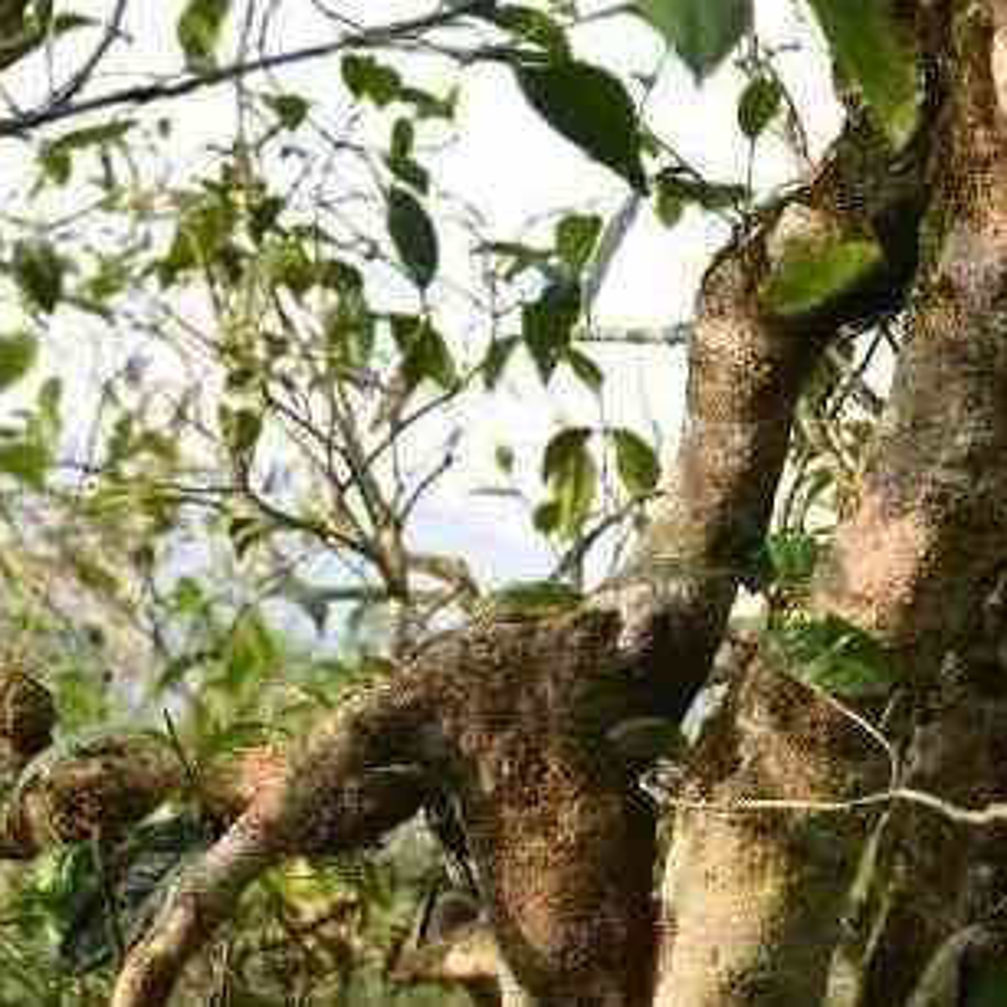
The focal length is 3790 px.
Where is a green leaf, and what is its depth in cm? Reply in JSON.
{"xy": [588, 113], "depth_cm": 183.1}
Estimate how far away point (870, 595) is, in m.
1.884
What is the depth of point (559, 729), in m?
2.034
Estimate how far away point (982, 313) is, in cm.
183.6
